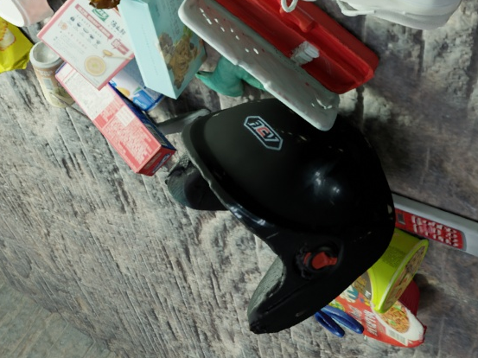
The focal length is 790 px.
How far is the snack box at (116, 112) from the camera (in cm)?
113.7
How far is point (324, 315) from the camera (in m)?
1.210
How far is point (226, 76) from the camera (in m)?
0.964
